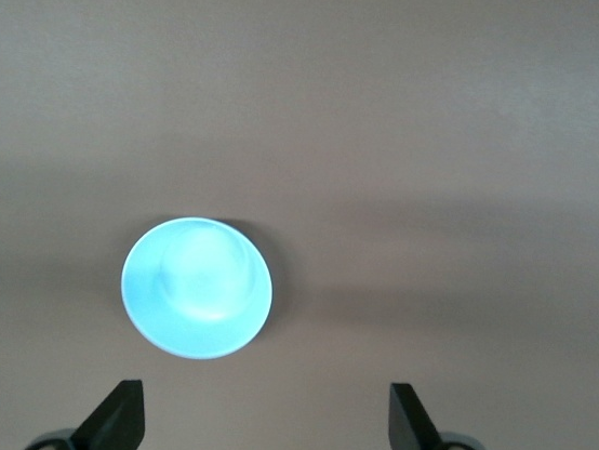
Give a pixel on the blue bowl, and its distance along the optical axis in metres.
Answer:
[196, 286], 0.371 metres

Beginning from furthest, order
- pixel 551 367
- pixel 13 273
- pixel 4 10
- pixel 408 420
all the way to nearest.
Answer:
pixel 551 367 → pixel 13 273 → pixel 4 10 → pixel 408 420

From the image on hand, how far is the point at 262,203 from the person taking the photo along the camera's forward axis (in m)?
0.36

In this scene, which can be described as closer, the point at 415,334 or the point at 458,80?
the point at 458,80

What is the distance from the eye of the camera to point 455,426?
1.331 feet

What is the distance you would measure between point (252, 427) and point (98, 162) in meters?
0.28

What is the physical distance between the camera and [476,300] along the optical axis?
1.239 ft

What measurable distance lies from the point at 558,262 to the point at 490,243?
0.216 feet

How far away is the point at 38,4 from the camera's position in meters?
0.32

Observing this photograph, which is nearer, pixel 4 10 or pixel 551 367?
pixel 4 10

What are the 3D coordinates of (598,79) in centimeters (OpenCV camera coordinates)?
(24.1, -11.7, 33.9)

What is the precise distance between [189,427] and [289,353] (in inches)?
5.05

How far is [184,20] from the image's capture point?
327 millimetres

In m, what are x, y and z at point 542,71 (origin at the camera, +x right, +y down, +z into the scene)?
(0.194, -0.122, 0.337)

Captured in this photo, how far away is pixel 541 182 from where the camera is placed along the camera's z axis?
35.6cm

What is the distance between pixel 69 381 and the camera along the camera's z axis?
15.43 inches

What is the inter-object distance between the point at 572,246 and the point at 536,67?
0.16 metres

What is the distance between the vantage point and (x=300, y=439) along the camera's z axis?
0.41 meters
